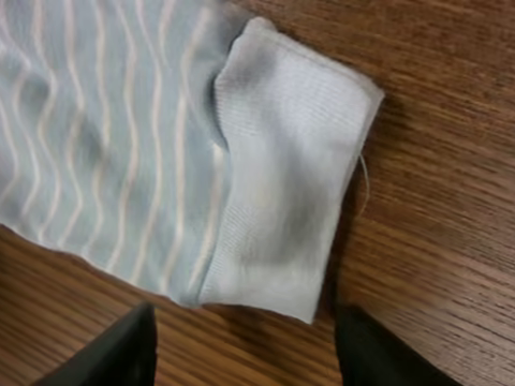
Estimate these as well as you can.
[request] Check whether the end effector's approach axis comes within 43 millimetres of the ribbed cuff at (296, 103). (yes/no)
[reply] No
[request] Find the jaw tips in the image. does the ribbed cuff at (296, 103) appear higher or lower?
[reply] Higher
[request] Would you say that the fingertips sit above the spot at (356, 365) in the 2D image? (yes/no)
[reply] Yes
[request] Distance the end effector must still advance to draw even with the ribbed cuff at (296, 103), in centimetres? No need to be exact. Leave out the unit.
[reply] 1
